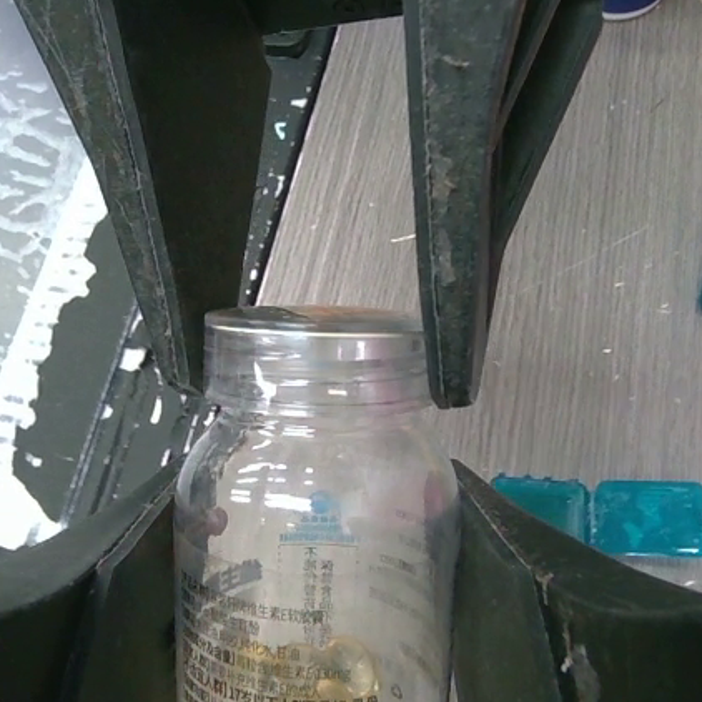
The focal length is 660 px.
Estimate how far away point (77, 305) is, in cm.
35.4
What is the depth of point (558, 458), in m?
0.285
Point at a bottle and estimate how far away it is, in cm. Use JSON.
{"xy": [315, 519], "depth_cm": 9.5}
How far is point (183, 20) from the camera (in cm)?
10.0
